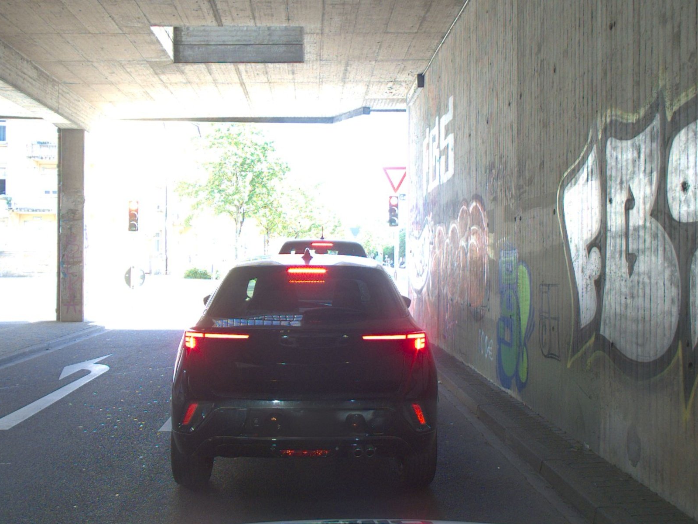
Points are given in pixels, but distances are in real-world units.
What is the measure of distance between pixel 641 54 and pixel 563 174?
1.59 m

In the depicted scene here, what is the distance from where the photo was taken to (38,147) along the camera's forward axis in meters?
45.8

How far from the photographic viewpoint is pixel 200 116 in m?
17.1

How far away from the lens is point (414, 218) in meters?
15.1

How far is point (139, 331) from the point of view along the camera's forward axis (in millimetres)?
14667

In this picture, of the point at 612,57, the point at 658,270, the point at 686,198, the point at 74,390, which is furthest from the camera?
the point at 74,390

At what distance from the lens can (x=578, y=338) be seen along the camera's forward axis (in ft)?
19.4

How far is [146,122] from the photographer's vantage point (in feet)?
57.0

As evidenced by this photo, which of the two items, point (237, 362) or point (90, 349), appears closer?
point (237, 362)

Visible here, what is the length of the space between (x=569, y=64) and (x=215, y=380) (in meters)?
4.00

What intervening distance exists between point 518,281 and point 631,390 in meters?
2.78

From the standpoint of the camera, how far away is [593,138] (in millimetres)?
5633

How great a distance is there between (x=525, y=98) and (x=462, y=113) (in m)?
3.10

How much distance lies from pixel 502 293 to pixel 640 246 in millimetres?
3436

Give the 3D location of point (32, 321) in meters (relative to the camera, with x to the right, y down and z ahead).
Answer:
(-7.32, 1.31, 16.20)

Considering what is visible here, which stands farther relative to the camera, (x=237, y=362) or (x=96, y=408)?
(x=96, y=408)

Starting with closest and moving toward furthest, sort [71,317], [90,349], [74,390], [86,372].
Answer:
[74,390]
[86,372]
[90,349]
[71,317]

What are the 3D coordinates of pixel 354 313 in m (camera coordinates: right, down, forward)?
(0.04, 0.31, 4.43)

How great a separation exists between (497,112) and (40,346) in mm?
7881

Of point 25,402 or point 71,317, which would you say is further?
point 71,317

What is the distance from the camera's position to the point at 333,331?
169 inches

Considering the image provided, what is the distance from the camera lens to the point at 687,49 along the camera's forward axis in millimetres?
4207

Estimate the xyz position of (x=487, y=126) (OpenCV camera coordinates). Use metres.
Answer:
(1.74, -1.62, 8.88)
